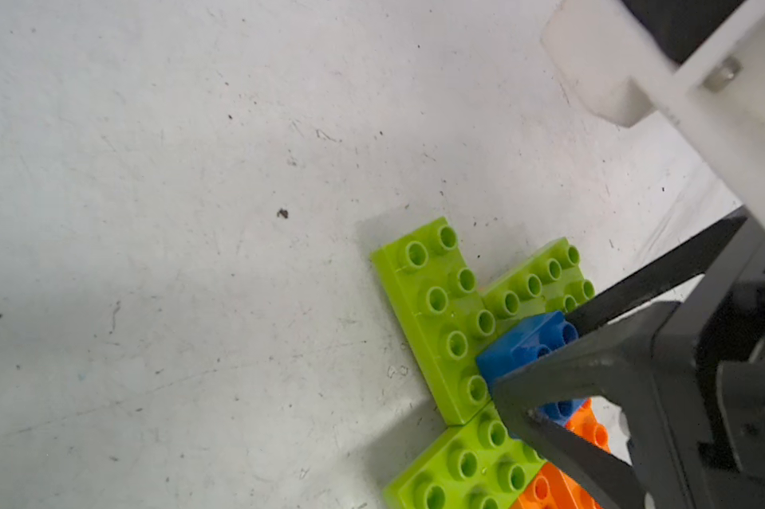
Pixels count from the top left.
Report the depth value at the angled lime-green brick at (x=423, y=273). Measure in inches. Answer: 7.3 in
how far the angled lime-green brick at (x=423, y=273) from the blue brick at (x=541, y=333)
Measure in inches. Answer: 1.8 in
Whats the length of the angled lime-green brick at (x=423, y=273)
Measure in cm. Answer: 6.0 cm
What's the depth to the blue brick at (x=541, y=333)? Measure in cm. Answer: 18.6 cm
